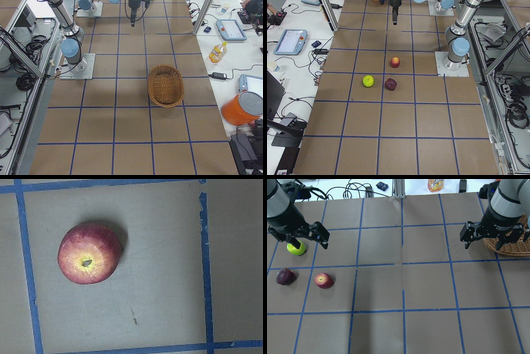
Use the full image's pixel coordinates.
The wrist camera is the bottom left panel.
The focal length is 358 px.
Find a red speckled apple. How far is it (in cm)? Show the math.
Position in the image: (90, 253)
Edges: (77, 283), (101, 225)
Size in the image = √((101 − 77)² + (283 − 225)²) = 63 px
Actual size ≈ 7.6 cm
Distance = focal length × actual size ÷ size in the image = 358 × 7.6 ÷ 63 = 43.2 cm
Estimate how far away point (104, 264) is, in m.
0.42
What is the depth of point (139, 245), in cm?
48.1
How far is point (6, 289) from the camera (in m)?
0.49
